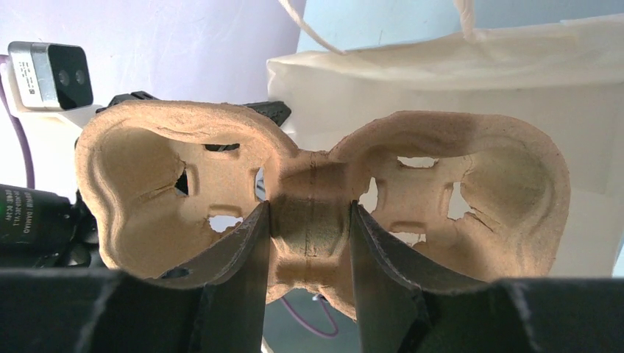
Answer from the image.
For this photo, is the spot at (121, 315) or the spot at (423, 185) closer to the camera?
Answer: the spot at (121, 315)
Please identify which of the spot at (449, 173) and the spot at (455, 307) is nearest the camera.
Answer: the spot at (455, 307)
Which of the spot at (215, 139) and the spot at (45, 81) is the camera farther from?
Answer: the spot at (45, 81)
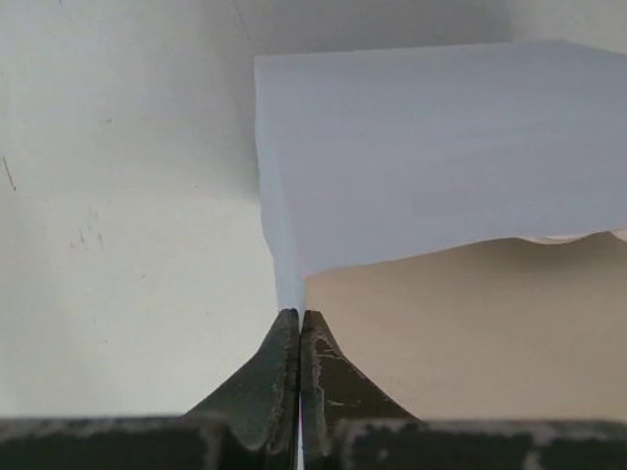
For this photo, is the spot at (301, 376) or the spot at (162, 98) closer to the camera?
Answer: the spot at (301, 376)
